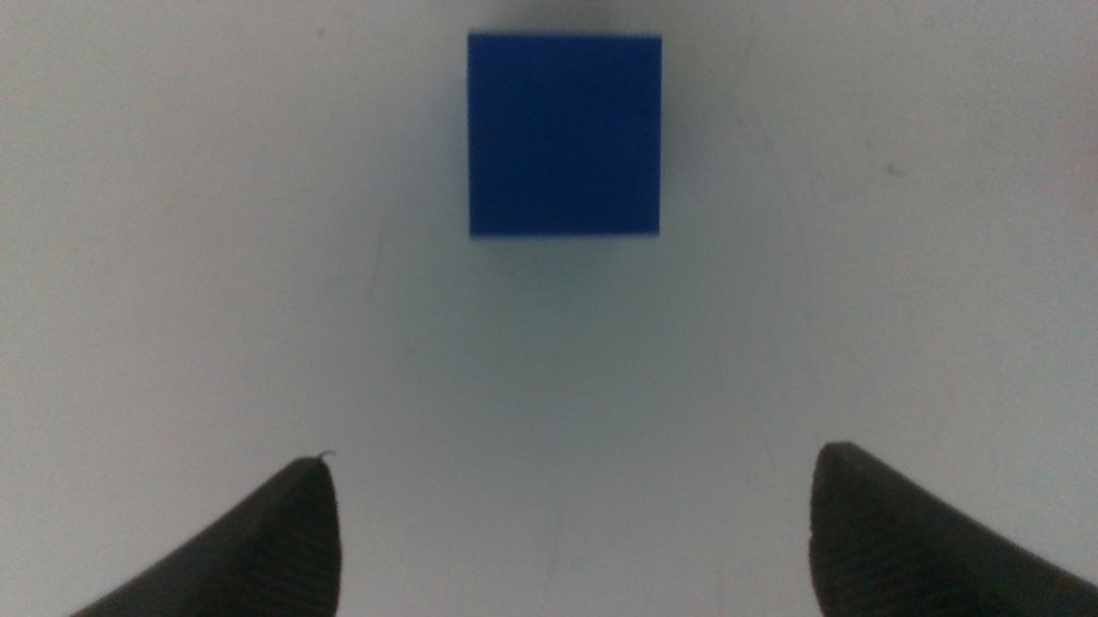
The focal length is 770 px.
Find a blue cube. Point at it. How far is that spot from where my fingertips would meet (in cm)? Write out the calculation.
Where the fingertips would meet: at (581, 498), depth: about 11.9 cm
Blue cube: at (565, 134), depth: about 19.9 cm
Ahead = object depth - fingertip depth = 19.9 - 11.9 = 8.0 cm
Right of the fingertips: about -0.2 cm
Down from the fingertips: about -7.4 cm
Straight-line distance = sqrt(ahead^2 + right^2 + down^2) = sqrt(8.0^2 + (-0.2)^2 + (-7.4)^2) = 10.9 cm
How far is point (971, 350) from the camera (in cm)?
26.6
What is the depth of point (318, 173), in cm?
24.3
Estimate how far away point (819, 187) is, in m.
0.25
